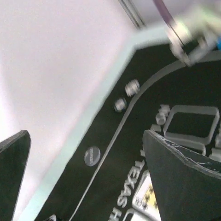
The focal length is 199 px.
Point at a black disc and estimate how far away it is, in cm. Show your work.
Location: (92, 156)
Endpoints: (87, 165), (96, 147)
Span in the image = sqrt((96 - 87)^2 + (165 - 147)^2) = 20 px
Actual span: about 5.5 cm
Distance = focal length * actual span / span in the image = 199 * 5.5 / 20 = 54.7 cm
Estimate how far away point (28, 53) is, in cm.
56.5
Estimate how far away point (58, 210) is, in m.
0.496
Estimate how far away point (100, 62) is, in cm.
73.3
